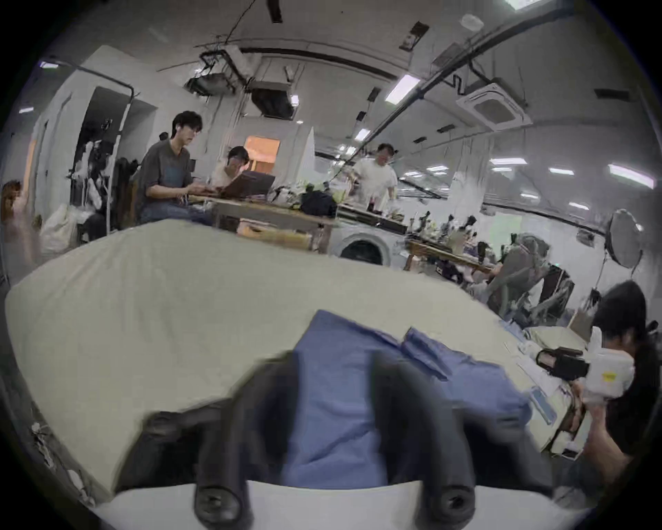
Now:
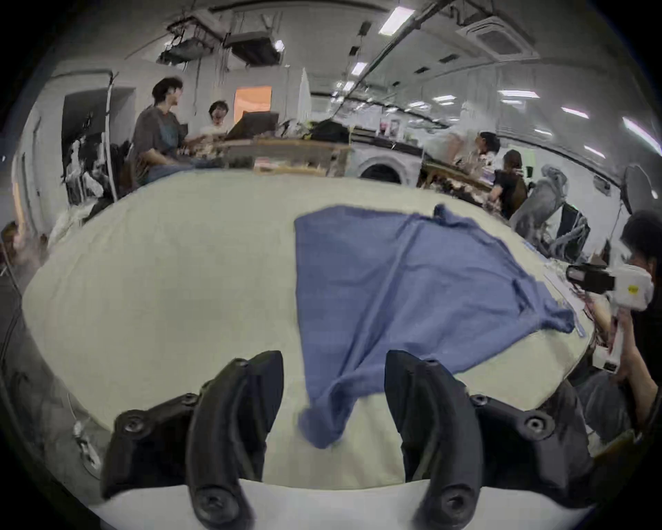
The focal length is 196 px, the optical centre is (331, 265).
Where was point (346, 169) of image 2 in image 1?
[329, 243]
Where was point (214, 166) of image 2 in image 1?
[206, 223]
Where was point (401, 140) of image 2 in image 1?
[387, 217]
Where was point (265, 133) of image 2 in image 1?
[259, 195]
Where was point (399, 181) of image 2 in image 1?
[380, 260]
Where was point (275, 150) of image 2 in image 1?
[264, 216]
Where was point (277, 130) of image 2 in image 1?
[269, 194]
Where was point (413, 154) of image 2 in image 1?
[397, 232]
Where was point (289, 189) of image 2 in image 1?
[263, 268]
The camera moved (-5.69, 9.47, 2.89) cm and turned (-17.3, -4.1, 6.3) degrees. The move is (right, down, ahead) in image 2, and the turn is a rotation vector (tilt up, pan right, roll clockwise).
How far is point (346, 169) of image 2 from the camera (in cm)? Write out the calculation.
In image 1: (329, 243)
Lens distortion: too large to triangulate
Depth by eye ≈ 128.6 cm
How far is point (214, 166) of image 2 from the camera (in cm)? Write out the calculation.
In image 1: (206, 223)
Lens distortion: too large to triangulate
Depth by eye ≈ 115.4 cm
